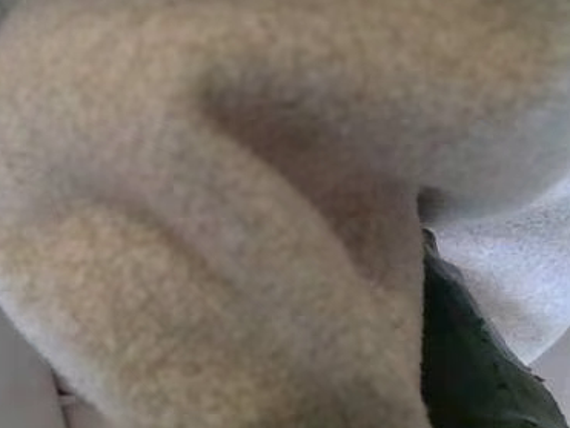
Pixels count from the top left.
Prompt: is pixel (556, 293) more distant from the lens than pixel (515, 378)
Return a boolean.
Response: True

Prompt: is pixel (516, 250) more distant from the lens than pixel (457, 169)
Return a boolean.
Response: True

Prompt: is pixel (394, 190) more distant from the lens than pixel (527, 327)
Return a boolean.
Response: False

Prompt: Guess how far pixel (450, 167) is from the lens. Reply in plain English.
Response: The camera is 60 millimeters from pixel (450, 167).

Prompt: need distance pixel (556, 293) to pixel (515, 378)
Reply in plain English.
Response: That's roughly 61 millimeters.

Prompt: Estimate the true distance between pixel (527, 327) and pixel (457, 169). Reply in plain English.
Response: Best guess: 78 millimeters.

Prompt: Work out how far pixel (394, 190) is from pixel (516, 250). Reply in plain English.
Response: Around 62 millimeters.

